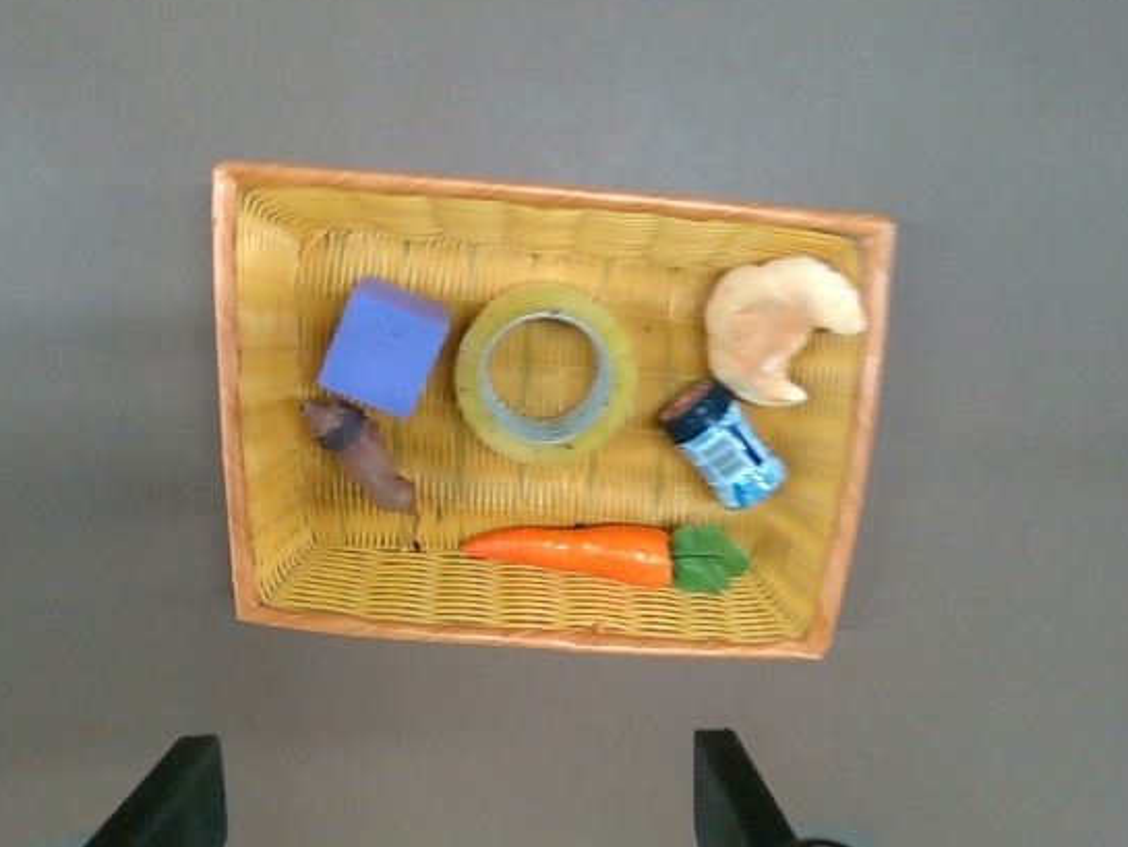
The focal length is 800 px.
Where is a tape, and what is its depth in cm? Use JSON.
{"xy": [530, 440], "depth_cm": 51.1}
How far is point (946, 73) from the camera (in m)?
0.500
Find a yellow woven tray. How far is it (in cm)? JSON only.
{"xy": [323, 564], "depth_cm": 55.1}
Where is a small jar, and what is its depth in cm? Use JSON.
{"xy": [704, 423], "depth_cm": 51.0}
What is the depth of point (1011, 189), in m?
0.518
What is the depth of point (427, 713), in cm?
60.9
